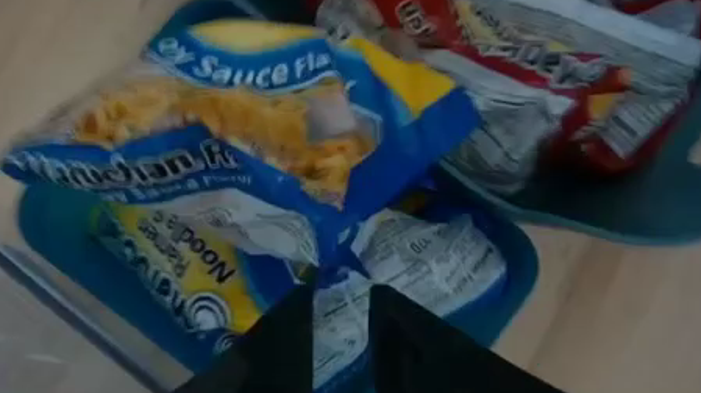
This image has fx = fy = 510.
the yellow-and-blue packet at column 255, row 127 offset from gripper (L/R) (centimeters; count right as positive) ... -2.4
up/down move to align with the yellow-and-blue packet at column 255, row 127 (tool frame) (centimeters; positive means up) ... 3.3
